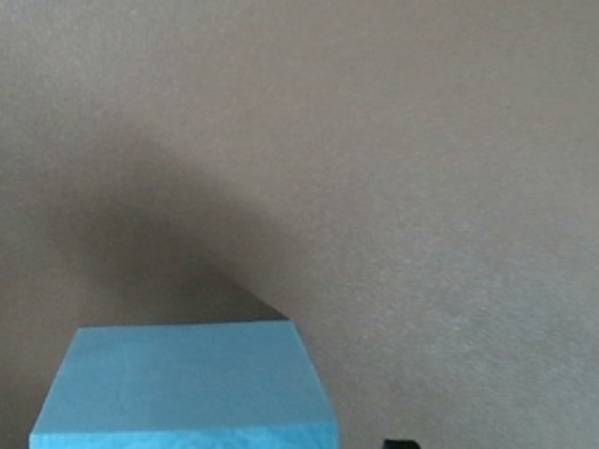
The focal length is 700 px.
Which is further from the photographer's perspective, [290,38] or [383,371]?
[383,371]

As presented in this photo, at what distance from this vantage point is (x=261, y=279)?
0.624 feet

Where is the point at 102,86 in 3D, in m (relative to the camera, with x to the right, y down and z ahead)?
(-0.051, -0.036, 0.174)

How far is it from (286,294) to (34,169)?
0.076 m

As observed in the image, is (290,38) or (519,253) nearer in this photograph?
(290,38)

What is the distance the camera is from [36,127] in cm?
17.3

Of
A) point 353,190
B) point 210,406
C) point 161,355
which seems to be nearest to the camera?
point 210,406

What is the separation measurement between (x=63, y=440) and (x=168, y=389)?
27 millimetres

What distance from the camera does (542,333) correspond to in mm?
206

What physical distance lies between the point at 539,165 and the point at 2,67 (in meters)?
0.145

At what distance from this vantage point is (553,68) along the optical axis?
0.630ft

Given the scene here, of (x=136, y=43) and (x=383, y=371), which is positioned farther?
(x=383, y=371)

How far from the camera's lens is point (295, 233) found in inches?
7.45

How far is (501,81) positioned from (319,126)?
0.050 meters

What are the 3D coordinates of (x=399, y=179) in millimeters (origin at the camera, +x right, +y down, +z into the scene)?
(26, -12, 191)

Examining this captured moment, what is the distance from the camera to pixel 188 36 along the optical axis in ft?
0.575

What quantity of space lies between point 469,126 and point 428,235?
0.102 feet

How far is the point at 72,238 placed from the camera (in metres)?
0.180

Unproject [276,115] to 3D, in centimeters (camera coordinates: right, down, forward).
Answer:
(-0.6, -2.9, 18.3)

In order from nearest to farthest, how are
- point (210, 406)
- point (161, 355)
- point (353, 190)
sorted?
point (210, 406) → point (161, 355) → point (353, 190)

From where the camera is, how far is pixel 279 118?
18.3 cm

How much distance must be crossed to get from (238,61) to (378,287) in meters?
0.072

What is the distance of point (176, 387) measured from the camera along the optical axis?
0.490 ft
